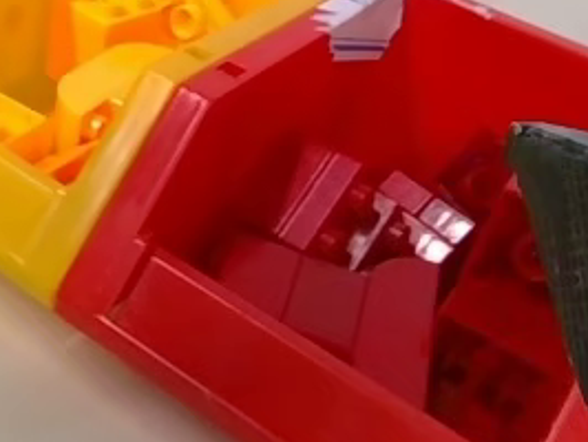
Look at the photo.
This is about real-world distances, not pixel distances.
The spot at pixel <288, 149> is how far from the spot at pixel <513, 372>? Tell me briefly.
About 0.083 m apart.
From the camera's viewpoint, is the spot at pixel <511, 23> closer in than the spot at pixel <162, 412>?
no
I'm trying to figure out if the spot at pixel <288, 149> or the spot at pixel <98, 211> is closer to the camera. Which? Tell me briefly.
I'd say the spot at pixel <98, 211>.
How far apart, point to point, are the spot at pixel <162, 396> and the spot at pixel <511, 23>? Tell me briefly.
Around 0.171 m, point to point.
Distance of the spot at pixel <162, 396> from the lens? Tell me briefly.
0.235 m.
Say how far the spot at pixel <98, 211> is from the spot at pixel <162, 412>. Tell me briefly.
I'd say 0.057 m.
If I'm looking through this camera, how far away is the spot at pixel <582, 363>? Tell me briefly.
It's about 0.097 m away.
